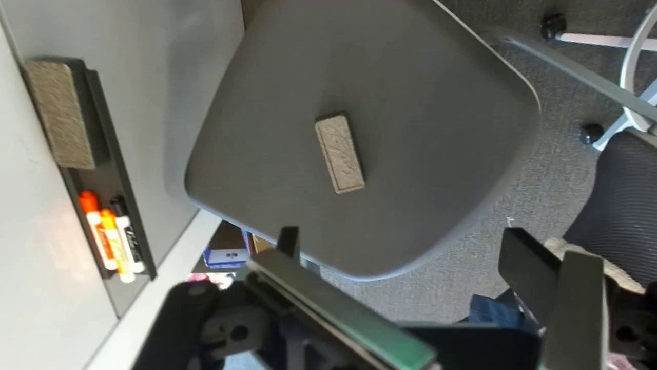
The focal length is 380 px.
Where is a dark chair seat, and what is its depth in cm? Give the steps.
Pixel: (410, 103)
Opposite edges: (230, 62), (501, 191)
Size in the image = √((501 − 230)² + (191 − 62)²) = 300 px
Real size ≈ 46.7 cm
Distance = focal length × real size / size in the image = 380 × 46.7 / 300 = 59.2 cm
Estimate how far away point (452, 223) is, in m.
0.631
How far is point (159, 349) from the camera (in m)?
0.080
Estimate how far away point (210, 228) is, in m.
1.019
